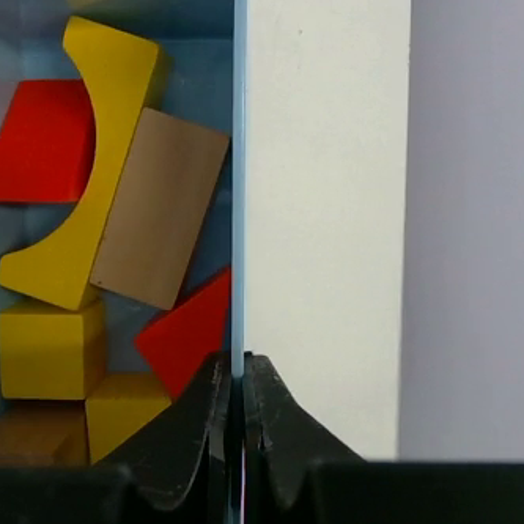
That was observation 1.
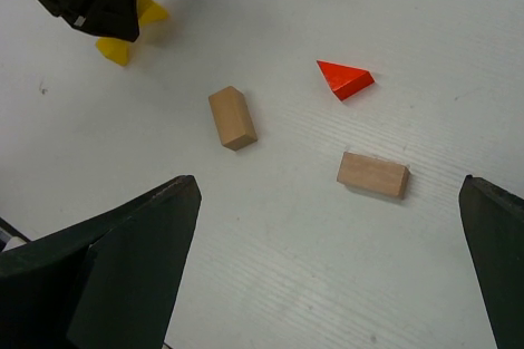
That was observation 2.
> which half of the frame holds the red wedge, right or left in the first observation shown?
left
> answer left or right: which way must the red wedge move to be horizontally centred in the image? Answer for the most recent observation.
left
